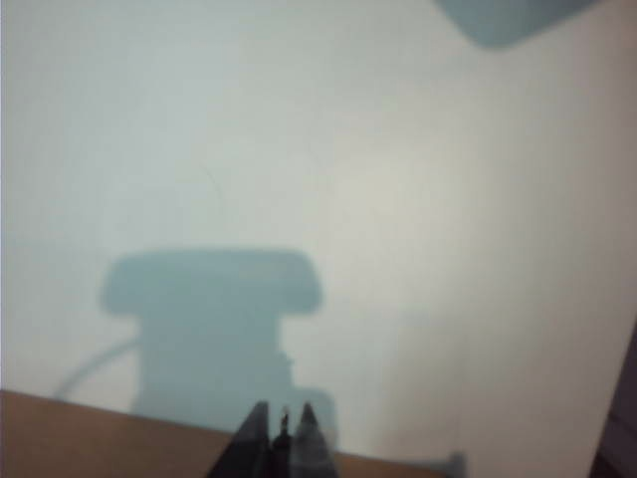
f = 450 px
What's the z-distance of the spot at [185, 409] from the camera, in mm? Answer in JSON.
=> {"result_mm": 184}
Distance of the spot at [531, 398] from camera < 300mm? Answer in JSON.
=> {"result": true}
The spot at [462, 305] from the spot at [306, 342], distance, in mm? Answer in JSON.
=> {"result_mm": 65}
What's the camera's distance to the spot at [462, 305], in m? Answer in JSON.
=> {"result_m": 0.183}
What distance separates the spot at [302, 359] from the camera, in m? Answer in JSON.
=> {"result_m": 0.184}
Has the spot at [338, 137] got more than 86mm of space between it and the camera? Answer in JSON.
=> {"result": true}
